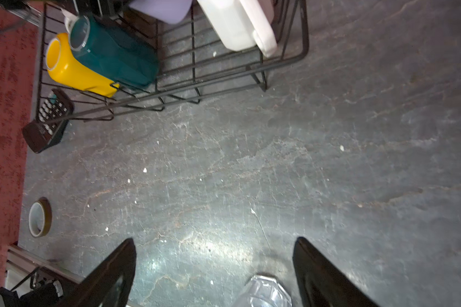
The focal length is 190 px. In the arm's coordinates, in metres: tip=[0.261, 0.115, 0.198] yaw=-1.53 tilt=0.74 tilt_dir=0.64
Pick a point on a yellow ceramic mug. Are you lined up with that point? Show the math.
Yellow ceramic mug: at (67, 71)
Where the gripper would land, going straight down: (271, 198)
Offset right in the image ≈ -0.297 m
Offset up in the image ≈ 0.189 m
Image right, in the arm's axes = (cos(yaw), sin(yaw)) = (cos(-1.53), sin(-1.53)) = (0.041, -0.999)
Image up, in the arm's axes = (-sin(yaw), cos(yaw)) = (0.999, 0.041)
Move = offset right × image right + offset up × image up = -0.297 × (0.041, -0.999) + 0.189 × (0.999, 0.041) = (0.177, 0.304) m
Goal = tip + move = (0.261, 0.115) + (0.177, 0.304) = (0.438, 0.419) m
Distance to move = √(0.177² + 0.304²) = 0.352 m
Lined up (within 0.02 m)? 0.352 ≥ 0.02, so no
